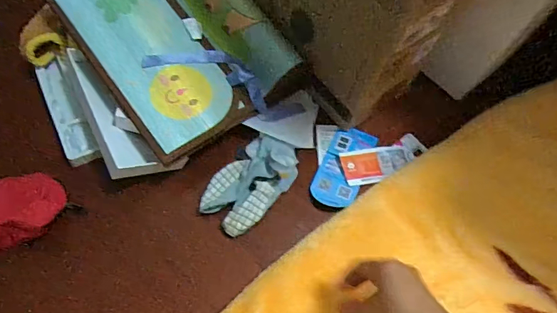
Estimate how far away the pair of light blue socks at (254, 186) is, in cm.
57.6
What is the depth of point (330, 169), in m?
0.614
